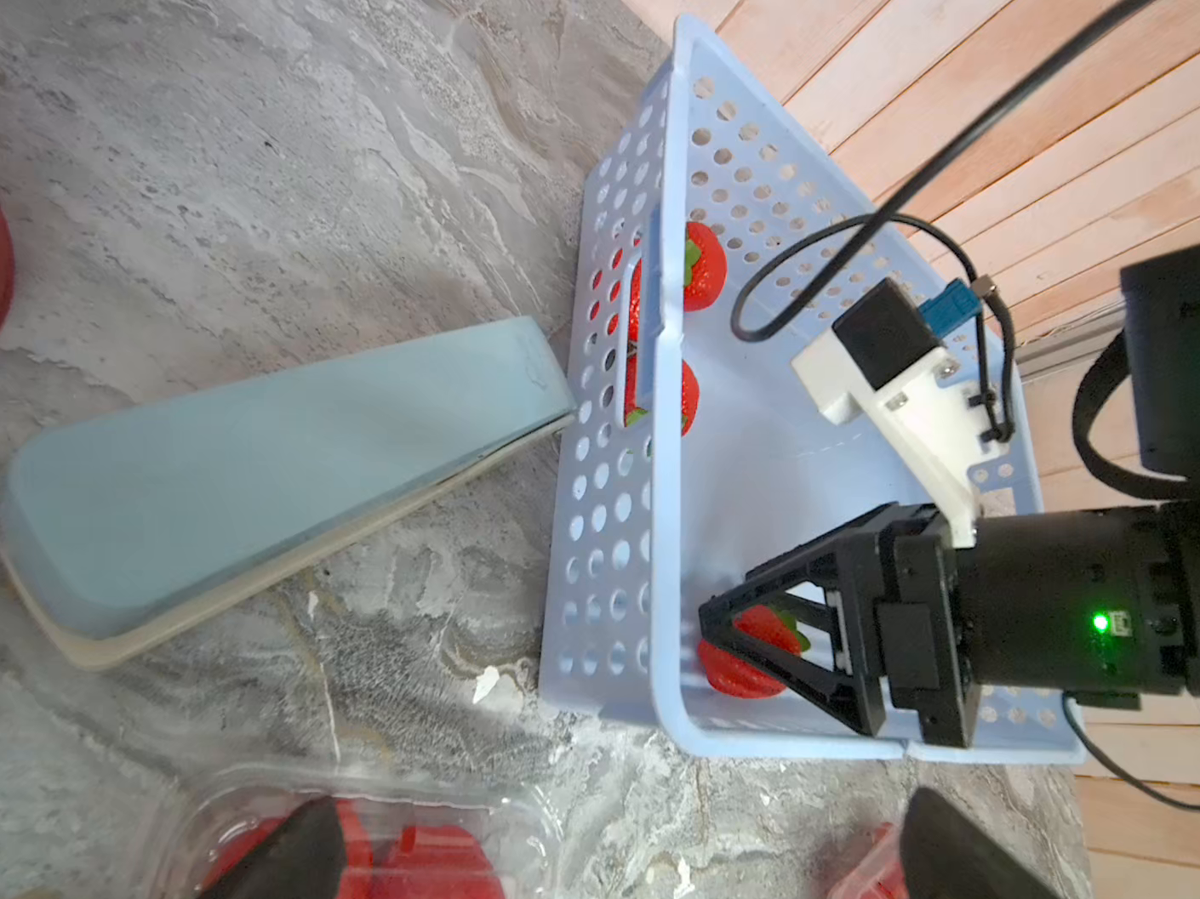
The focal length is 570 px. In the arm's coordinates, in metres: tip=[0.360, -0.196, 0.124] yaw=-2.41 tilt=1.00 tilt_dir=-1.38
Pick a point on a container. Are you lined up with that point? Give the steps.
Container: pixel (710, 508)
Going straight down, the gripper lands at: (395, 767)
Error right in the image ≈ 0.142 m
Error up in the image ≈ 0.104 m
Image right, in the arm's axes = (cos(yaw), sin(yaw)) = (cos(-2.41), sin(-2.41)) = (-0.744, -0.668)
Image up, in the arm's axes = (-sin(yaw), cos(yaw)) = (0.668, -0.744)
Move = error right * image right + error up * image up = 0.142 * (-0.744, -0.668) + 0.104 * (0.668, -0.744) = (-0.036, -0.172) m
Target = tip + move = (0.360, -0.196) + (-0.036, -0.172) = (0.324, -0.368) m
Length of the move = sqrt((-0.036)^2 + (-0.172)^2) = 0.176 m
Lined up (within 0.02 m)? 0.176 >= 0.02, so no
